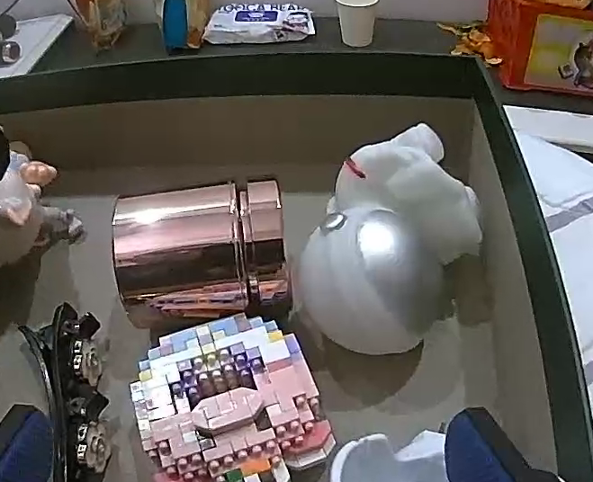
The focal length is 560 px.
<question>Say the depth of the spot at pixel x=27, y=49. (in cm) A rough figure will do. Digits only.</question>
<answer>95</answer>
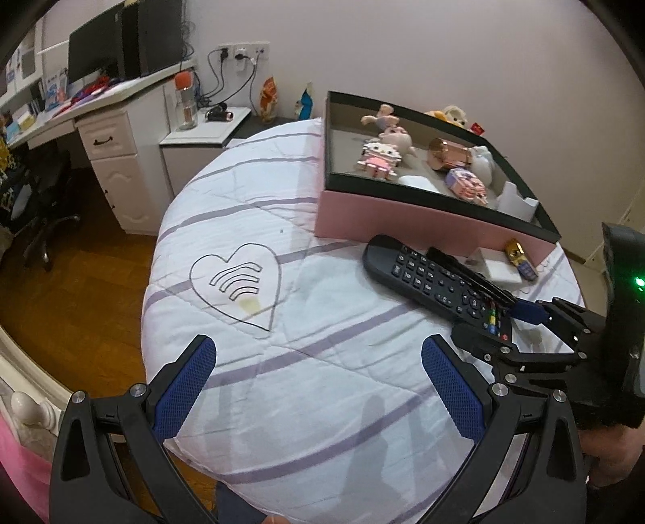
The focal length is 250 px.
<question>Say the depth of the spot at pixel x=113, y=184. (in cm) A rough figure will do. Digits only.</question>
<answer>75</answer>
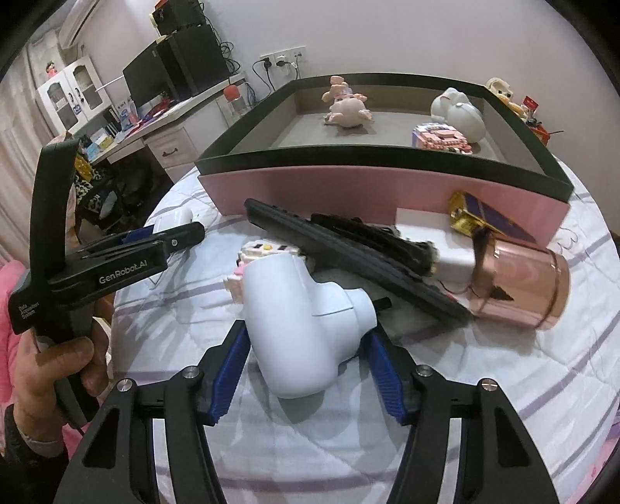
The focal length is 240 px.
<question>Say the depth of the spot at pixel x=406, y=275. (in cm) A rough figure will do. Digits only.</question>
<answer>9</answer>
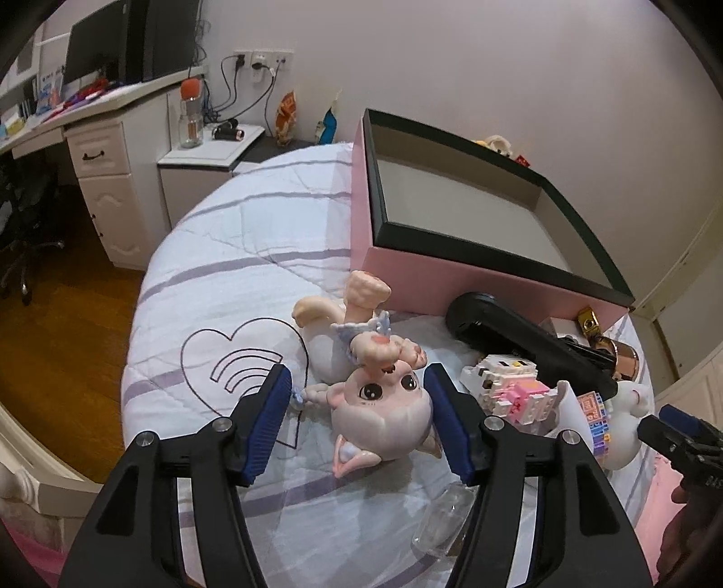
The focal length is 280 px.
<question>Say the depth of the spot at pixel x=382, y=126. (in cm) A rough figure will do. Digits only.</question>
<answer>28</answer>
